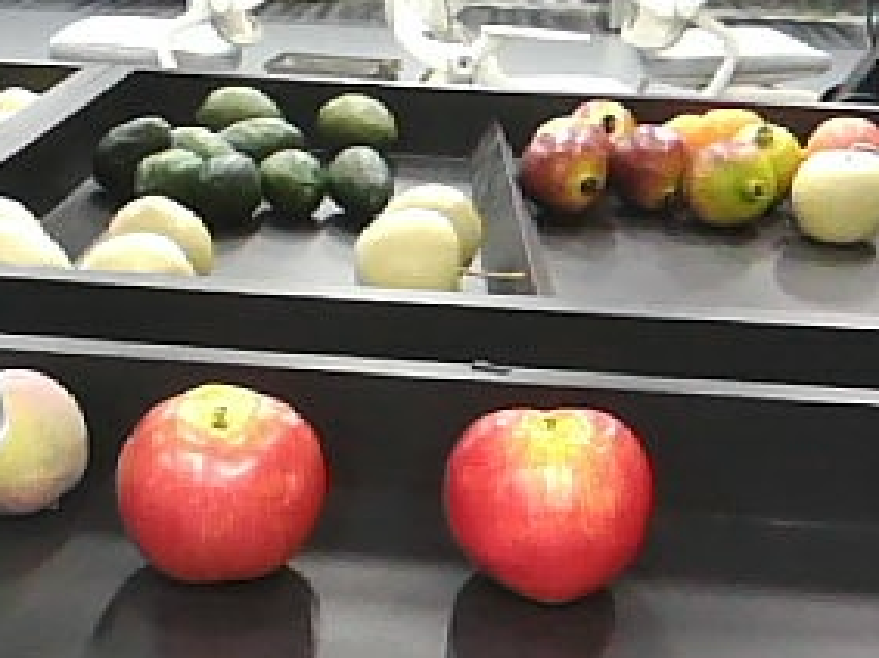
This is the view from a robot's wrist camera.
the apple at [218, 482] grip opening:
9.8 centimetres
